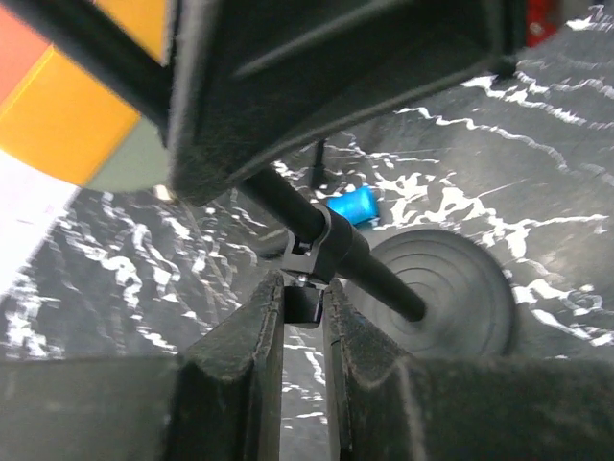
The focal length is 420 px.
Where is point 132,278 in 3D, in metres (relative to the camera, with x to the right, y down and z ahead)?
(-0.180, 0.049, 0.430)

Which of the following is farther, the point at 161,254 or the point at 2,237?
the point at 2,237

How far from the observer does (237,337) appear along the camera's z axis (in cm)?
8.8

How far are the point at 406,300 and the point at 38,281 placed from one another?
0.502m

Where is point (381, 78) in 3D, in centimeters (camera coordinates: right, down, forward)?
(1.7, -3.4, 9.2)

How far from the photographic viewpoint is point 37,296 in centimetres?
51.3

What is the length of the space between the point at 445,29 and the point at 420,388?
0.260 ft

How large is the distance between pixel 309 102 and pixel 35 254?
0.593 m

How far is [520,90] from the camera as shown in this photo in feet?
0.953

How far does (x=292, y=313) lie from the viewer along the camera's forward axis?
14.2 centimetres

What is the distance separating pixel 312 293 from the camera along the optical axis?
14.3cm

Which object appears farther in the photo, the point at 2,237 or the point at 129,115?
the point at 2,237

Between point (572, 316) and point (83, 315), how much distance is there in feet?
1.476

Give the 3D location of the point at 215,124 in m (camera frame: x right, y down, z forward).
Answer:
(-0.020, -0.023, 0.090)

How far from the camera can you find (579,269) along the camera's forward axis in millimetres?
230

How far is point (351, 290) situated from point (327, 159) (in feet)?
0.402

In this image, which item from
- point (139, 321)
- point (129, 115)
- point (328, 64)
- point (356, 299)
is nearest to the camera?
point (328, 64)

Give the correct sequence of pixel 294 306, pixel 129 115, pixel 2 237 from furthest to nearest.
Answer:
pixel 2 237
pixel 129 115
pixel 294 306

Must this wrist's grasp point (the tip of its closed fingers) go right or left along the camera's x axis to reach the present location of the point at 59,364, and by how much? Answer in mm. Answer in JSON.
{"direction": "left", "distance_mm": 19}

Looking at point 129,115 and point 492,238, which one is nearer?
point 492,238

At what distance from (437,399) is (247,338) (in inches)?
2.41

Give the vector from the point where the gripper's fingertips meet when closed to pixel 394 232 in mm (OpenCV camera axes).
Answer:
(64, -17, 149)

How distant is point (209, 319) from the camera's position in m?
0.355

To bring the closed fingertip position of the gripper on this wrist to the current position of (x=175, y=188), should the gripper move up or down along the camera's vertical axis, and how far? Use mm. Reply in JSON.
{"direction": "up", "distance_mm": 29}

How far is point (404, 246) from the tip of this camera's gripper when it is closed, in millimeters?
142

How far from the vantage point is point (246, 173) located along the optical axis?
0.102 meters

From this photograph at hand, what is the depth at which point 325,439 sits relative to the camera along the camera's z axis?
0.871ft
